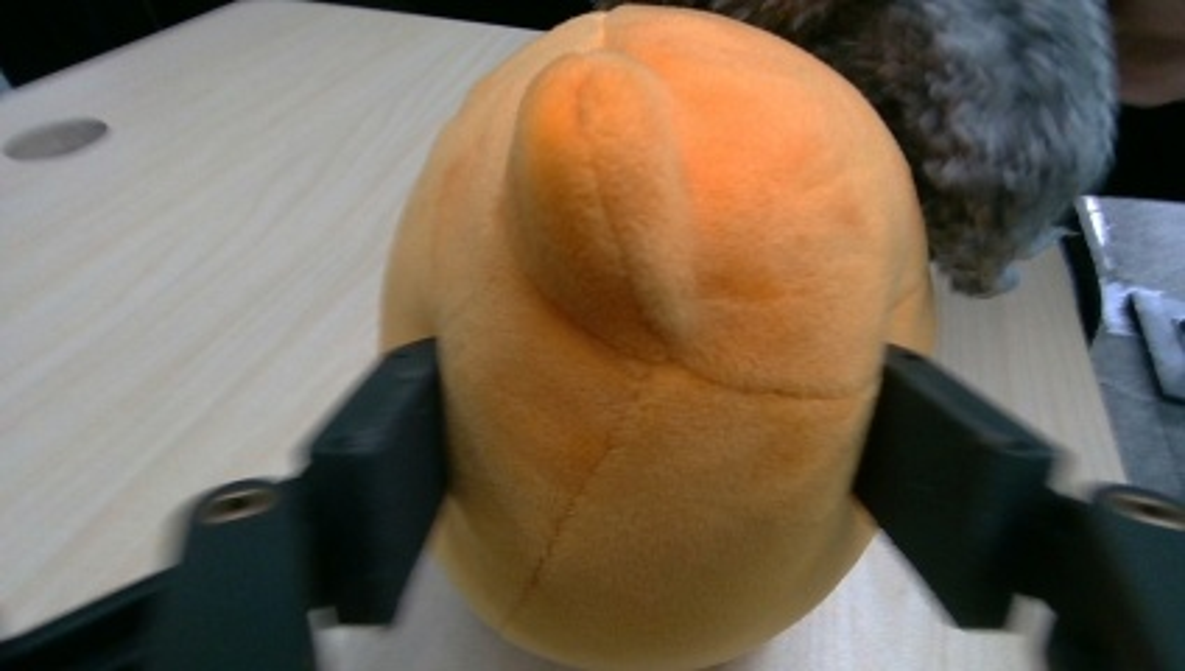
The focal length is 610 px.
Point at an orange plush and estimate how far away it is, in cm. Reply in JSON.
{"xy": [658, 320], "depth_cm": 7.0}
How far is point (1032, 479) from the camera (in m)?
0.07
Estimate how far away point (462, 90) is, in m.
0.38
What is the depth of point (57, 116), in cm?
35.7
